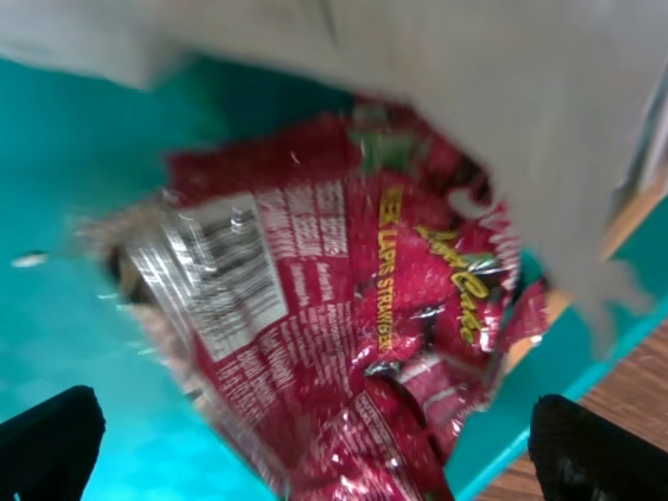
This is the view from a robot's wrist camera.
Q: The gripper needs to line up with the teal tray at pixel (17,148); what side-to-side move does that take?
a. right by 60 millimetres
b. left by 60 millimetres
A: b. left by 60 millimetres
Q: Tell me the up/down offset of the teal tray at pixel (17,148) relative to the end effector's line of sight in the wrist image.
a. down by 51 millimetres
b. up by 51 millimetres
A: b. up by 51 millimetres
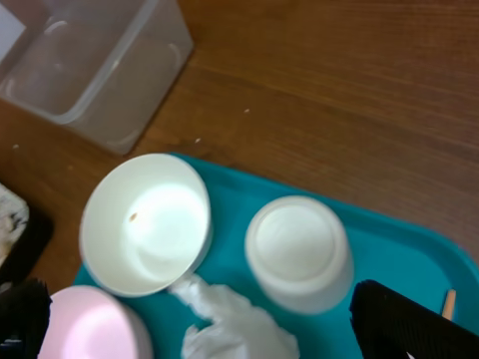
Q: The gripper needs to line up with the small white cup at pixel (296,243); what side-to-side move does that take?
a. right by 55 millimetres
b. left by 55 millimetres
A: a. right by 55 millimetres
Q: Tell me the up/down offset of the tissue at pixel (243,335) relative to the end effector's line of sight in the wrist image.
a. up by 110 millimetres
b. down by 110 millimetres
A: b. down by 110 millimetres
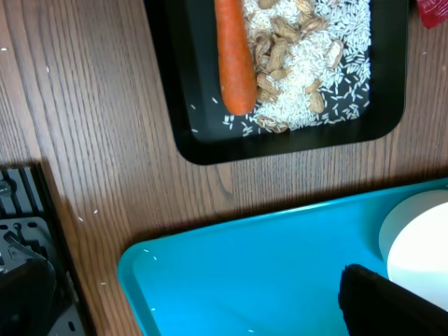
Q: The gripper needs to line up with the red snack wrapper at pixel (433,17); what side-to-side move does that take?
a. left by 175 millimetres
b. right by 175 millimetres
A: b. right by 175 millimetres
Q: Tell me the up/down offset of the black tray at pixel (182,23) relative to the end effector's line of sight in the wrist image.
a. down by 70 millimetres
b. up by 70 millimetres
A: b. up by 70 millimetres
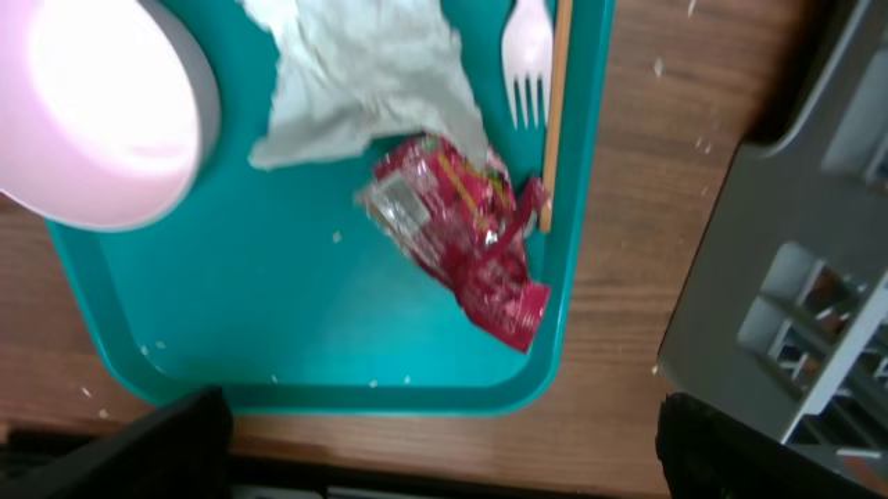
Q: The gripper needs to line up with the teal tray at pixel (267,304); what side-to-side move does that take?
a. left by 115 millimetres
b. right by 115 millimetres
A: a. left by 115 millimetres
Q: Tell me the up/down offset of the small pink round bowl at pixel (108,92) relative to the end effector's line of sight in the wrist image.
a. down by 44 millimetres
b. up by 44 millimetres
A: b. up by 44 millimetres
